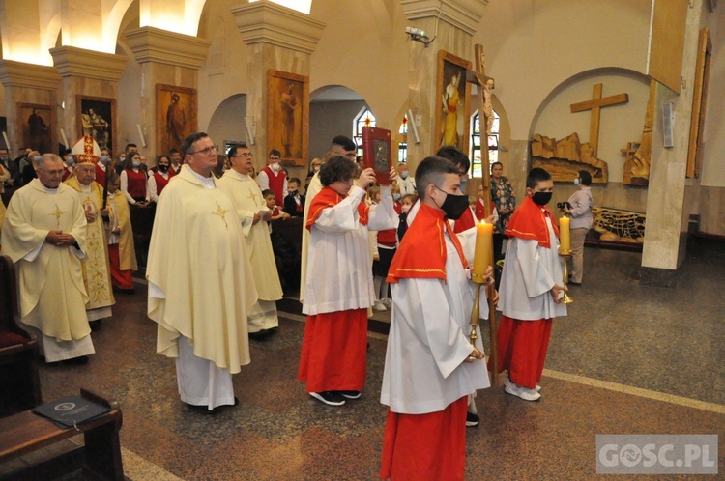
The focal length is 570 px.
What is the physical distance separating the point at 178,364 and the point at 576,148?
11.2 m

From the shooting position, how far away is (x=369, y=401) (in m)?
4.33

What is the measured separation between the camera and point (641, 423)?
3.97m

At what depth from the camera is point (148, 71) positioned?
1281 cm

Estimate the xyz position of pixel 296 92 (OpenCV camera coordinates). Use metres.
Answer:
(-1.26, -2.83, 10.97)

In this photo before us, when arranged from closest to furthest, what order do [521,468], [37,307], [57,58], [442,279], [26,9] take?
[442,279], [521,468], [37,307], [57,58], [26,9]

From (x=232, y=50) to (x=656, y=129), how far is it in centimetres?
1305

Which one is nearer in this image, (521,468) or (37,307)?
(521,468)

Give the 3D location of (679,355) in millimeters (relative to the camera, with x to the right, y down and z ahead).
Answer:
(3010, 1098, 5461)

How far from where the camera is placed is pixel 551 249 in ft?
14.1

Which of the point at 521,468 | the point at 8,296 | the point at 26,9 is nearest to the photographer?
the point at 521,468

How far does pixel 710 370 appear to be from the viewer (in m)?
5.09

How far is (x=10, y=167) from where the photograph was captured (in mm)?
13594

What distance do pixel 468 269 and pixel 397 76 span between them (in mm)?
12519

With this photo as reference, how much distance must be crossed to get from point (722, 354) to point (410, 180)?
558 cm

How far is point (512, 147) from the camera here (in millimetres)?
13578

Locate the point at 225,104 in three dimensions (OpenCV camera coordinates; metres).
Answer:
(-4.40, -4.37, 18.48)

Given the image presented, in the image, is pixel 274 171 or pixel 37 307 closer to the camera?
pixel 37 307

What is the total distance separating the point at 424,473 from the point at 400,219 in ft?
15.1

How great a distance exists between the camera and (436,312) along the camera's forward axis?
8.52 feet

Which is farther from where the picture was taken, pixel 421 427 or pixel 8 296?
pixel 8 296

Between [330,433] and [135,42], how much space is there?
11591 millimetres

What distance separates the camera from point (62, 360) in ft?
16.7
